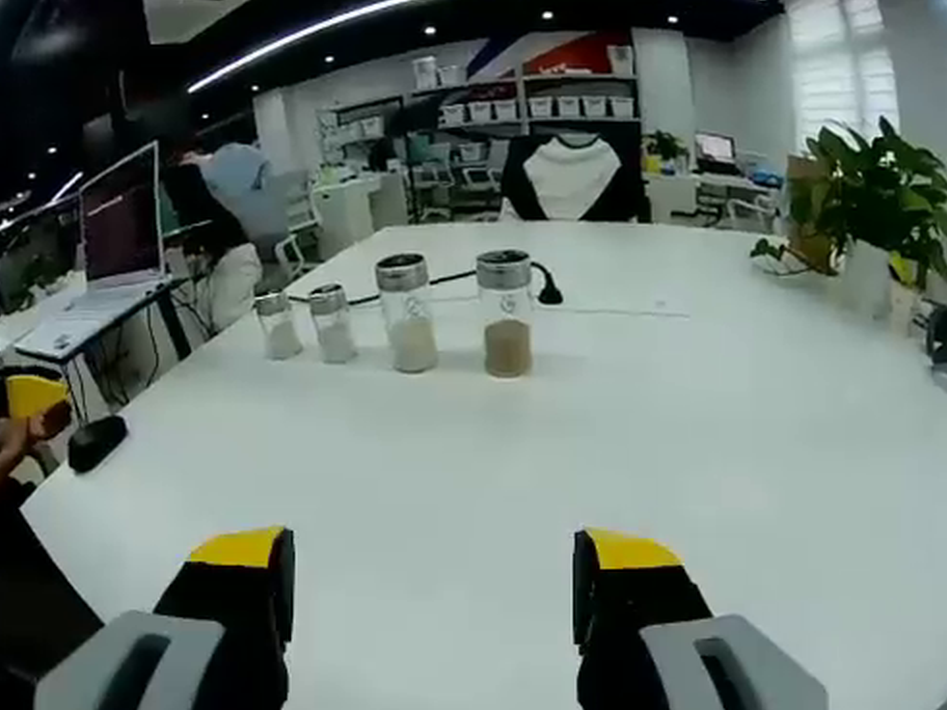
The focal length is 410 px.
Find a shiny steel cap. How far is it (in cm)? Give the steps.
Pixel: (402, 274)
Edge pixels: (377, 272), (427, 272)
Size in the image = 427 - 377 = 50 px
Physical size ≈ 5.1 cm
Depth = focal length * physical size / size in the image = 410 * 5.1 / 50 = 41.8 cm
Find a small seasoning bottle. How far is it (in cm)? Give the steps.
Pixel: (328, 300)
Edge pixels: (324, 285), (343, 362)
Size in the image = sqrt((343 - 324)^2 + (362 - 285)^2) = 79 px
Physical size ≈ 9.6 cm
Depth = focal length * physical size / size in the image = 410 * 9.6 / 79 = 49.8 cm
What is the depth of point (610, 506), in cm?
25.4
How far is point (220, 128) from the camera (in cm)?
488.9
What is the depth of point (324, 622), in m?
0.203
